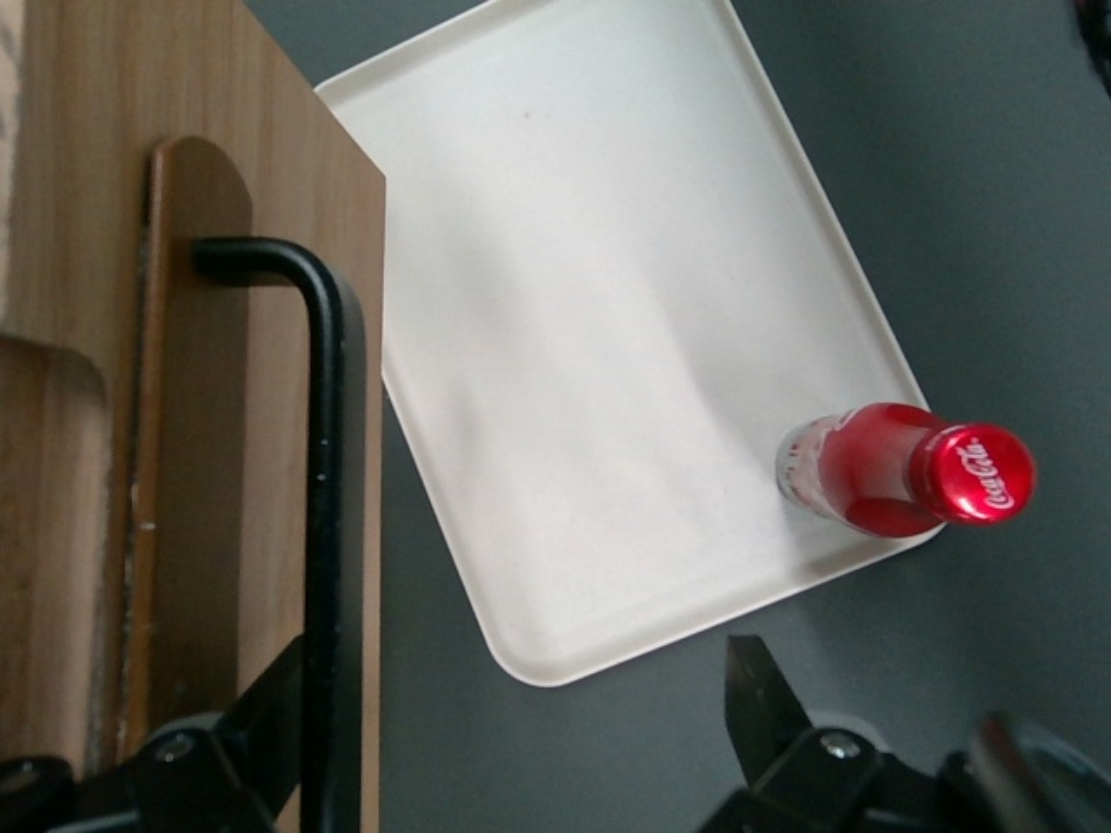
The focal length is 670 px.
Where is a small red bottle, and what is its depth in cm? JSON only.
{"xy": [903, 472], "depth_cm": 21.4}
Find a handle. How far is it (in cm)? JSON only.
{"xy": [322, 521], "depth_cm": 12.0}
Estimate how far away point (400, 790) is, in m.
0.389
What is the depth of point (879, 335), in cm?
36.6
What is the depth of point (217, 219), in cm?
14.7
